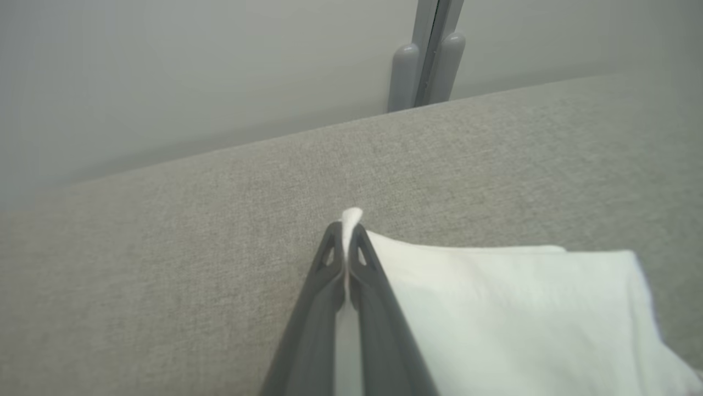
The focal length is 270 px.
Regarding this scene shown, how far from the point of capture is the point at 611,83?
15.3 centimetres

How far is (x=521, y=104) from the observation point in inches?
6.04

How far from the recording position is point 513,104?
0.15 m

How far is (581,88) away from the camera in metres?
0.15
